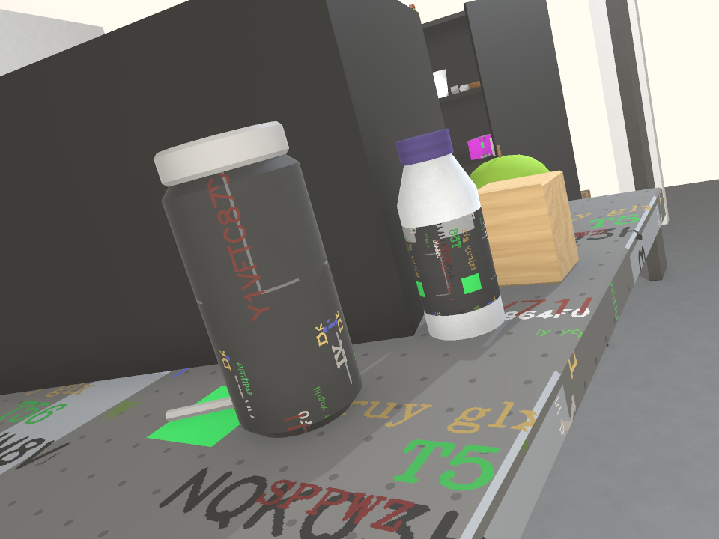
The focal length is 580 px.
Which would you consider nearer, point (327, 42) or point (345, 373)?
point (345, 373)

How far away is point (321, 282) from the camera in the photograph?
26.4 centimetres

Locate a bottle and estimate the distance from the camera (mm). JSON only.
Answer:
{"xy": [447, 240], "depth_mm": 312}

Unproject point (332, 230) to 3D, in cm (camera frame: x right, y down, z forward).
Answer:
(-1.6, -2.3, 34.6)

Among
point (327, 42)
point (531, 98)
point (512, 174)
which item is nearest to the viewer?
point (327, 42)

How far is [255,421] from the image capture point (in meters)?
0.267

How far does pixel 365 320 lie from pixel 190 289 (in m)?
0.121

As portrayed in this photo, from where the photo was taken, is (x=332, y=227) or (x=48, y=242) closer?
(x=332, y=227)

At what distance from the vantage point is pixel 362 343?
36.3 cm

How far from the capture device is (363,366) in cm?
32.7

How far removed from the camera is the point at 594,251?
0.417 m

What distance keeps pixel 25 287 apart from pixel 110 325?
0.074 meters

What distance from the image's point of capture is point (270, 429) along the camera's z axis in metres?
0.264

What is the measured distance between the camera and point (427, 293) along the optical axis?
1.080 ft

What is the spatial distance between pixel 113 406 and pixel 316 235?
0.202 metres

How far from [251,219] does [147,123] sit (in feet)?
0.531

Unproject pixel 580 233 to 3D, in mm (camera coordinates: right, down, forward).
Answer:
(180, -30, 472)

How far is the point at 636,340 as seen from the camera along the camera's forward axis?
220.5 centimetres
